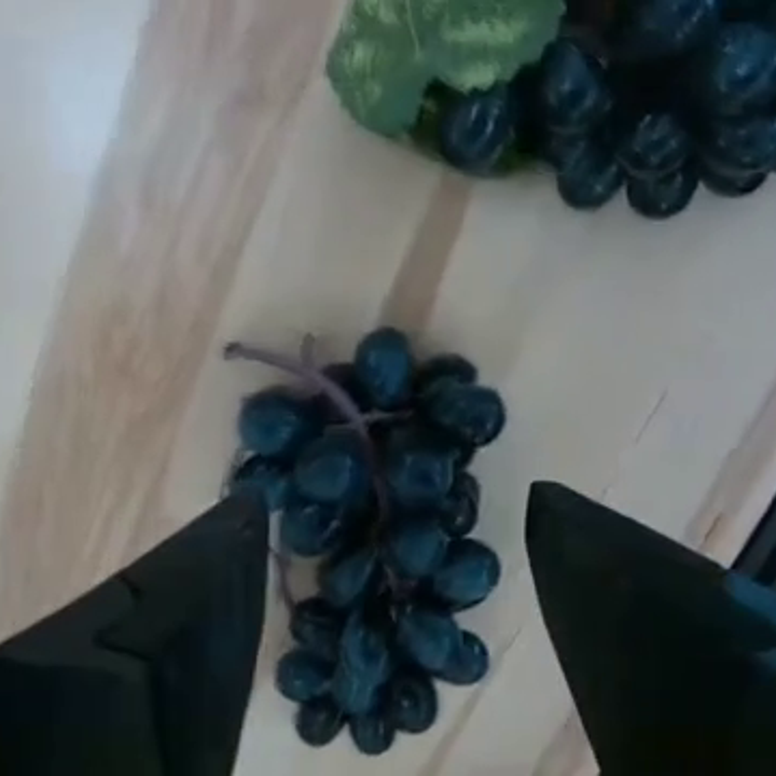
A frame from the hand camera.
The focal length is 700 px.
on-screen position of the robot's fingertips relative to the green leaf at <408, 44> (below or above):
below
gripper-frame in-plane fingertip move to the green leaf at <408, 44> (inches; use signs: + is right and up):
0.2, 2.9
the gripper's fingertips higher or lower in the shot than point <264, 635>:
higher
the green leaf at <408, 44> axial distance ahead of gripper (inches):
2.6
